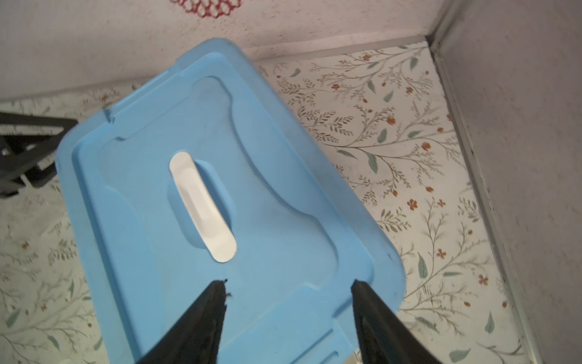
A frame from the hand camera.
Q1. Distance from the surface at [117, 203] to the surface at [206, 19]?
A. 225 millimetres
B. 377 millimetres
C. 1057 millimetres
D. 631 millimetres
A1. B. 377 millimetres

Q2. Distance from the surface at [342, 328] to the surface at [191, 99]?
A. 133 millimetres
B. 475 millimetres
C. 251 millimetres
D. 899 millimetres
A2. C. 251 millimetres

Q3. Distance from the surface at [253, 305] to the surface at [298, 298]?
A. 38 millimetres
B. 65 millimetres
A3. A. 38 millimetres

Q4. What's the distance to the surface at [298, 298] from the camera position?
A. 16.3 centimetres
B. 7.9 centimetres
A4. A. 16.3 centimetres

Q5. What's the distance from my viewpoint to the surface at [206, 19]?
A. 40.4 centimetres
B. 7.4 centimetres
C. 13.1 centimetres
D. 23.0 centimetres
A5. A. 40.4 centimetres

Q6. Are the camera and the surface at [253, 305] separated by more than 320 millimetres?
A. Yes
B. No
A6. B. No

